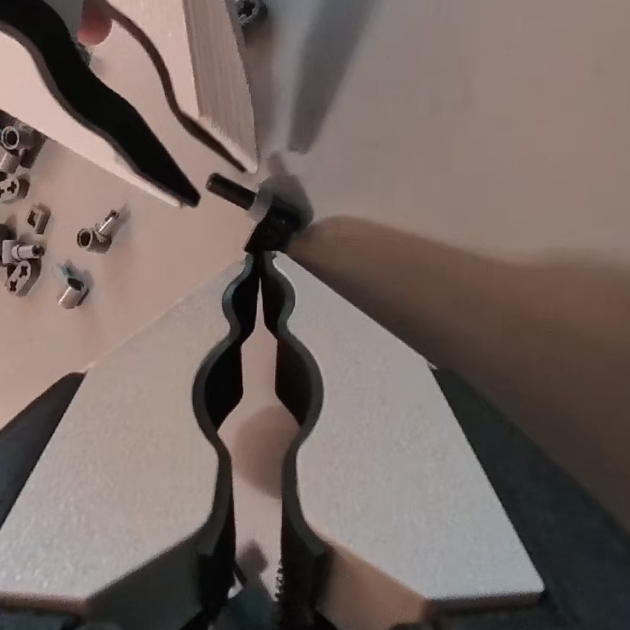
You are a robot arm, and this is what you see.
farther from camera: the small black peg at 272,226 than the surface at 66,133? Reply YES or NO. YES.
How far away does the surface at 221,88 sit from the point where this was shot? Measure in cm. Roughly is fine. 12 cm.
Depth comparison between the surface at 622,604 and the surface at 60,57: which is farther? The surface at 60,57.
